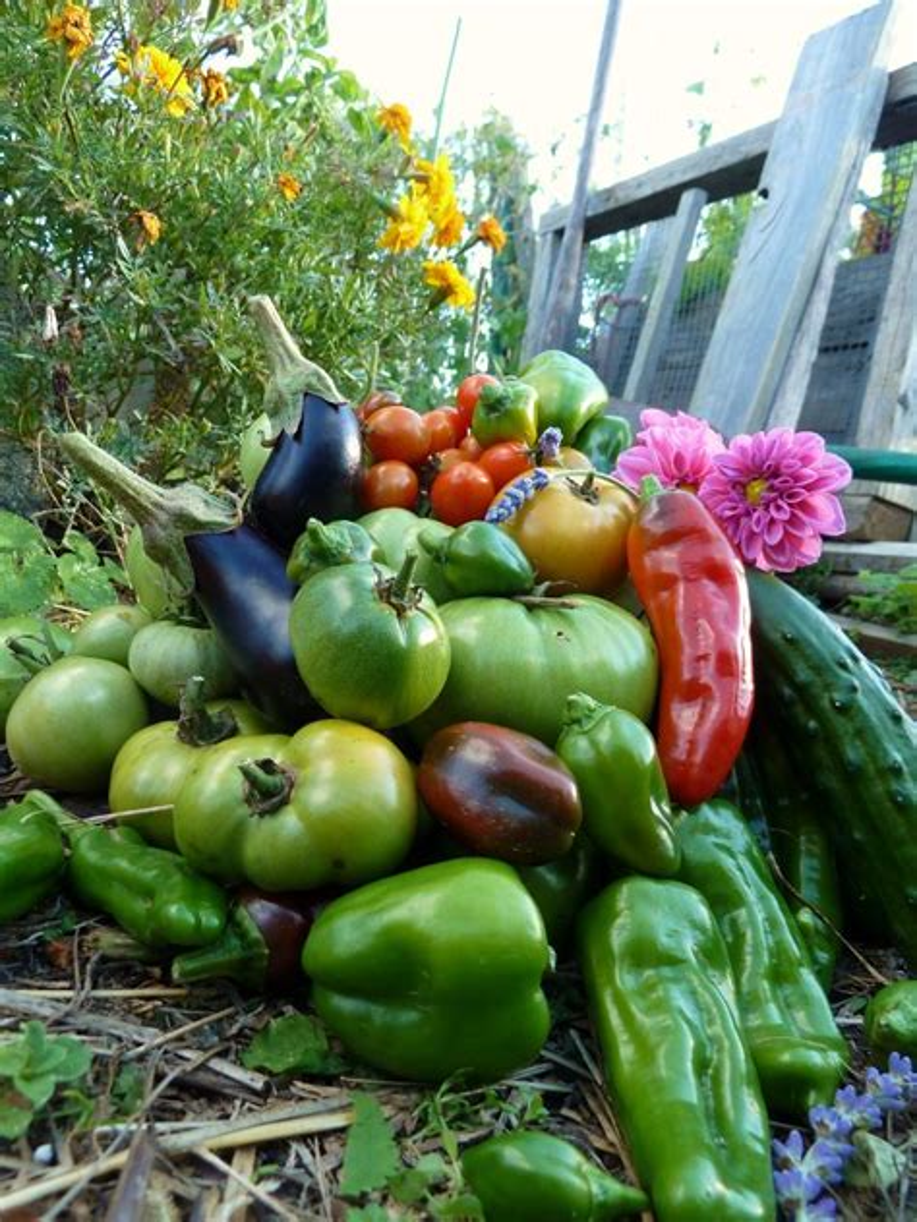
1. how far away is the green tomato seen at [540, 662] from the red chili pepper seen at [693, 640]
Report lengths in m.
0.07 m.
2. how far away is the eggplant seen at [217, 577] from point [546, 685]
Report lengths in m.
0.15 m.
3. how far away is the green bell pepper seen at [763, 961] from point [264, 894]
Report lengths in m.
0.19 m.
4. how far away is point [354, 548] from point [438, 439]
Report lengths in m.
0.19 m.
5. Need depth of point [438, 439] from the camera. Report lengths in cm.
77 cm.
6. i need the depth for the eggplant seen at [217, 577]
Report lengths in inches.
24 in.
